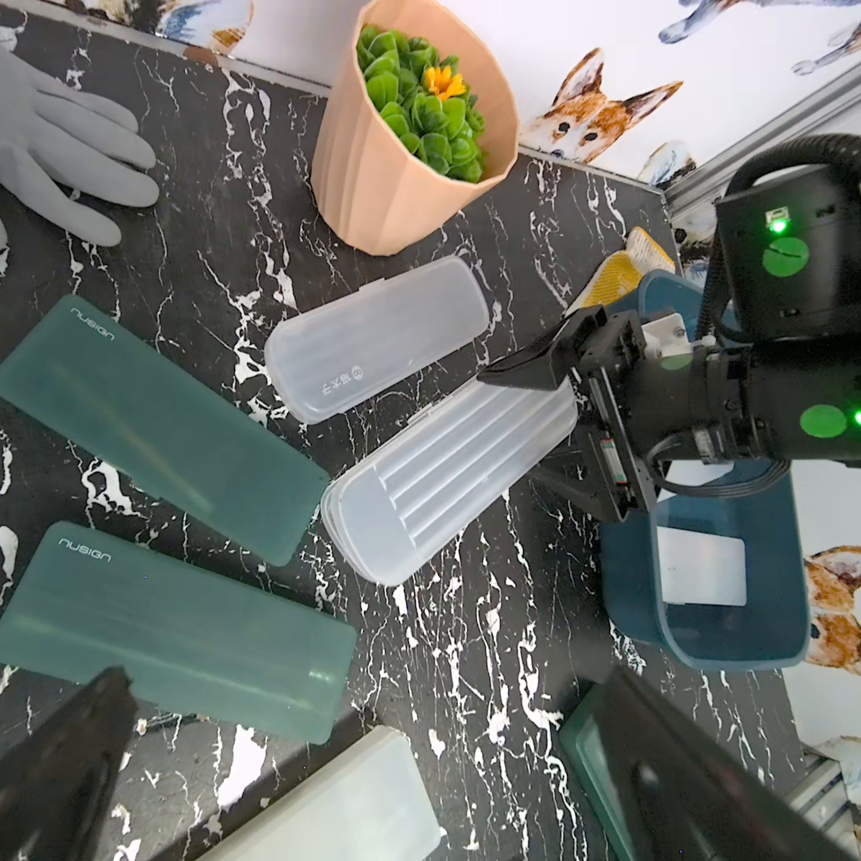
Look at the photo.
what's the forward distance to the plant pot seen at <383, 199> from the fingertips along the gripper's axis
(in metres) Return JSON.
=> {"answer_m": 0.306}
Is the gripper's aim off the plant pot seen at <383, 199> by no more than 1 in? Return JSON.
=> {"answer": false}
